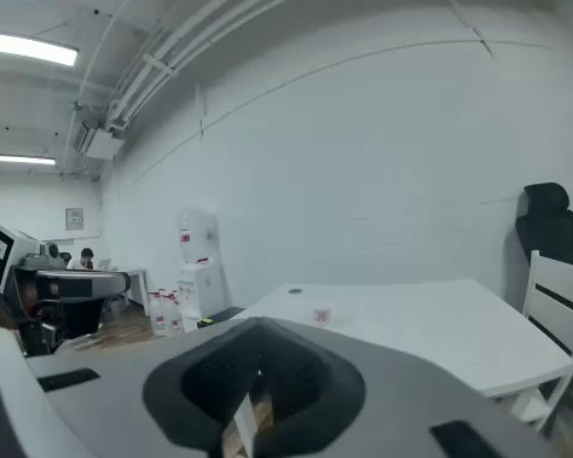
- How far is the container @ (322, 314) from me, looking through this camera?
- I'd estimate 1.7 ft.
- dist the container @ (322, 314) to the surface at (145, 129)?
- approx 10.6 ft
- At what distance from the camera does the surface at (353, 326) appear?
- The camera is 1.6 ft from the surface at (353, 326).
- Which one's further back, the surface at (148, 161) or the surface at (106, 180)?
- The surface at (106, 180) is further.
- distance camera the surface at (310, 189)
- 3.7 ft from the camera.
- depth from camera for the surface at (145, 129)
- About 6.8 ft from the camera.
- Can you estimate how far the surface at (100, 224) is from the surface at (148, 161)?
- approx 10.1 ft
